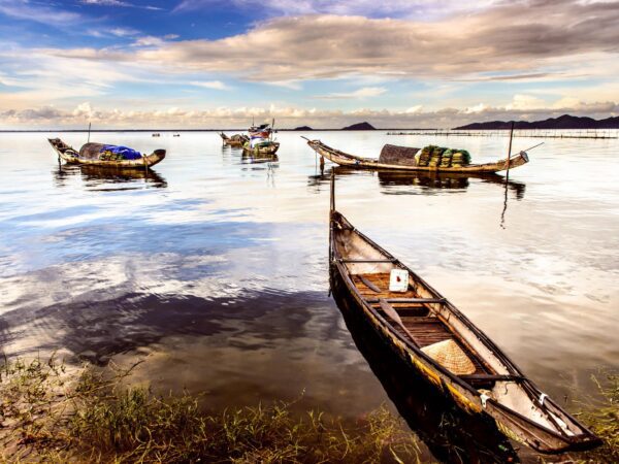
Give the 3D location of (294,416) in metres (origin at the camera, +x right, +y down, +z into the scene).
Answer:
(-0.26, 3.16, 6.95)

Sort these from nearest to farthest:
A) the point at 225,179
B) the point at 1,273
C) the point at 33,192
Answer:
the point at 1,273, the point at 33,192, the point at 225,179

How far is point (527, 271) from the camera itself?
13750 millimetres

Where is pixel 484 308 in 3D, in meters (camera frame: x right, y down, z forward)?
(4.76, 2.09, 11.04)

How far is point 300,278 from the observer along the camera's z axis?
13523 millimetres

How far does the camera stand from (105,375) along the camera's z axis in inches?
315

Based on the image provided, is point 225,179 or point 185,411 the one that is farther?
point 225,179

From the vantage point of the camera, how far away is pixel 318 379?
8.00m

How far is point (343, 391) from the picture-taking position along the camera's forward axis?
765 cm

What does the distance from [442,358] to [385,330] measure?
1.30m

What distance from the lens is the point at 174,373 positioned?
26.7ft

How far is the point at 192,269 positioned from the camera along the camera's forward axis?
14336 mm

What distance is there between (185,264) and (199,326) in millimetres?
5242

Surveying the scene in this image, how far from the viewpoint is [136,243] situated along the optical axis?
1770 centimetres

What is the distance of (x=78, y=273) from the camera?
1385 cm

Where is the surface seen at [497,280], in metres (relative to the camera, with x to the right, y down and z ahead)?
(6.04, 1.57, 13.01)

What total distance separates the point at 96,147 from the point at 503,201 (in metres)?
48.2

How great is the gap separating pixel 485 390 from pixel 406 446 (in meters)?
1.55

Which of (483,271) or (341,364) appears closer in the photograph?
(341,364)

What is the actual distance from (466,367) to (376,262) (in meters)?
5.90

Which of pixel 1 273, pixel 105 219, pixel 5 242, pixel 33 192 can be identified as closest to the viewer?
pixel 1 273

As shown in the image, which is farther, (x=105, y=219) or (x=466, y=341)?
(x=105, y=219)

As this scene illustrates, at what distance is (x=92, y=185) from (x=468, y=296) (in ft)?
119
